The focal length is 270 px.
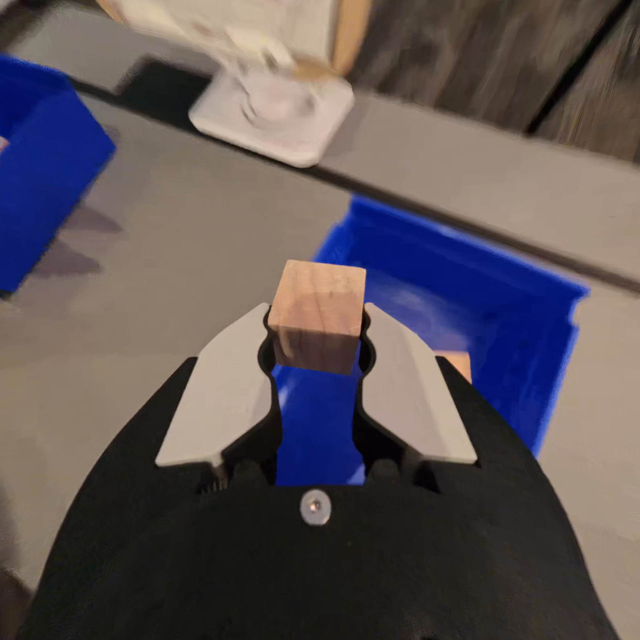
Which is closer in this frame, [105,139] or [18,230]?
[18,230]

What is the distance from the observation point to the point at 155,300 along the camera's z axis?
353 mm

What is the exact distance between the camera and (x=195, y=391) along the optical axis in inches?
3.13

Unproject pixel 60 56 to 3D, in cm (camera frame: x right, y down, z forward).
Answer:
(-48.1, -48.7, 49.7)

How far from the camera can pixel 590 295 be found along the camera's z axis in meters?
0.312

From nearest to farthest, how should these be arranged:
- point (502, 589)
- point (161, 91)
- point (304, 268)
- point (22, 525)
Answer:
point (502, 589)
point (304, 268)
point (22, 525)
point (161, 91)

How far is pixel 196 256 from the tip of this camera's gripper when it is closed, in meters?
0.288

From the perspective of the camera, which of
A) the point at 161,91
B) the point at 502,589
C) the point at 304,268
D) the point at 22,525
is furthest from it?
the point at 161,91

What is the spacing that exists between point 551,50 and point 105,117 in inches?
81.08

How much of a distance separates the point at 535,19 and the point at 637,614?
2377mm

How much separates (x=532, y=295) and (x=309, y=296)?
238mm

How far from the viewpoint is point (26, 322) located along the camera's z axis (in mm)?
359

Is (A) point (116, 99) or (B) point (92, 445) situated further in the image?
(A) point (116, 99)

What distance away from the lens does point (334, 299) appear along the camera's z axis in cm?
11.6

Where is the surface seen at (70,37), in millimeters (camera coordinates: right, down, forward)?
(-475, -537, 510)

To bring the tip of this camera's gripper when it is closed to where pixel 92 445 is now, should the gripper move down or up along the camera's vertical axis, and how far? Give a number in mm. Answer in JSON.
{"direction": "down", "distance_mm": 152}

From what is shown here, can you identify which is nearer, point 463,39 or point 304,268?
point 304,268

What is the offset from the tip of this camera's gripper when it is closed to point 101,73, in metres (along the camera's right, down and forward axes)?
(-0.387, -0.432, 0.331)

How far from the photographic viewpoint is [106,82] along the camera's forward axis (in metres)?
0.470

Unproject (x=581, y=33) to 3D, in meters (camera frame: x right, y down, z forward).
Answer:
(1.341, -1.473, 1.378)

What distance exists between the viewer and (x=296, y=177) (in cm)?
38.8

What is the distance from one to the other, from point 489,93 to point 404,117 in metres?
1.403

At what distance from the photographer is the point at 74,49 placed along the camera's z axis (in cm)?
50.0

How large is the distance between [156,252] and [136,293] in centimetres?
6.2

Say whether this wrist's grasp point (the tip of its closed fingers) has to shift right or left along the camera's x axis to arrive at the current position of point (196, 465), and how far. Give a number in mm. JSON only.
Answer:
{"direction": "left", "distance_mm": 27}

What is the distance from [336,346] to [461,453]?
0.060m

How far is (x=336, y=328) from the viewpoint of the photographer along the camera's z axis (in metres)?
0.107
